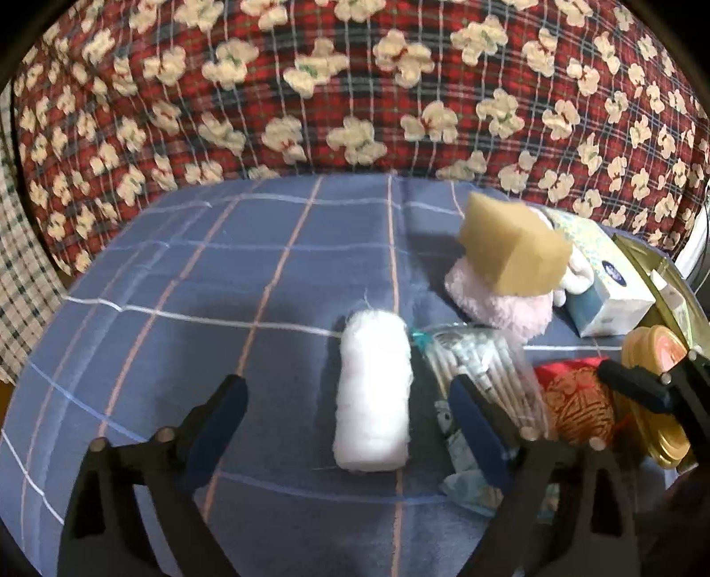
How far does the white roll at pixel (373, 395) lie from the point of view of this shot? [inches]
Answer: Approx. 4.2 inches
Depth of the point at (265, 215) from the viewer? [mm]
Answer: Approx. 270 millimetres
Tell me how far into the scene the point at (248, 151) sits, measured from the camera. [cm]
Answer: Approx. 32.4 centimetres
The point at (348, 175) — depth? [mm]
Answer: Approx. 340 millimetres
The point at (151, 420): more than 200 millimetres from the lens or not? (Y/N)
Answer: N
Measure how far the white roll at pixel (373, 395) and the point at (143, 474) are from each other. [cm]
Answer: Approx. 9.0 centimetres
